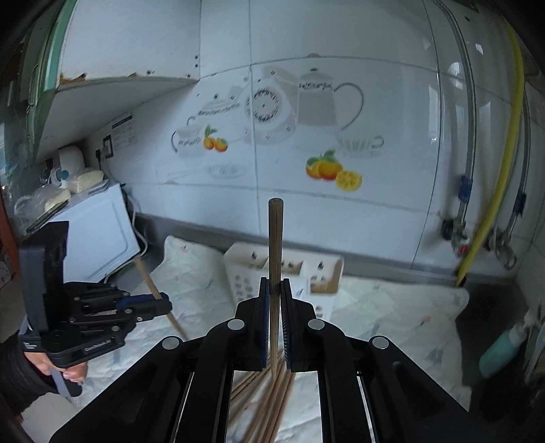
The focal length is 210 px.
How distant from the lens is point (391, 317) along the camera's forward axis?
35.5cm

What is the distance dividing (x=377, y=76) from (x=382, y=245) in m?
0.296

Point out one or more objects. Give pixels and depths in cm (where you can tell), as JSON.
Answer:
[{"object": "yellow hose", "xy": [500, 177]}, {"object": "white microwave", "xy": [92, 235], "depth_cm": 43.0}]

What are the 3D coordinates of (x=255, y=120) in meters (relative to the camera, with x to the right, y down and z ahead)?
(-0.029, -0.201, 0.342)

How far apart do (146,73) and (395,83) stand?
0.396 meters

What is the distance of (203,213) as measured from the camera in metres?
0.502

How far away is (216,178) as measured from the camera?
43.5 cm

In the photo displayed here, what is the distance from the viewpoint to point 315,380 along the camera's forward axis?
0.269 metres

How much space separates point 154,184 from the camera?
535 mm

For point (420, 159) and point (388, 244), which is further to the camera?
point (388, 244)

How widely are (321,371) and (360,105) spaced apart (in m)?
0.340

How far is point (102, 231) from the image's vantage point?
0.460 metres

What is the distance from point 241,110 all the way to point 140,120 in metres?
0.343

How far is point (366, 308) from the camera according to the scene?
0.378 m

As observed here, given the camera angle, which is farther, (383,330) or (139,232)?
(139,232)

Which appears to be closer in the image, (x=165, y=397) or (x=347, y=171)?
(x=165, y=397)

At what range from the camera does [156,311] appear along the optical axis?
17.6cm

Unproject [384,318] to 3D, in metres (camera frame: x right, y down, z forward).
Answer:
(0.231, 0.176, 0.359)
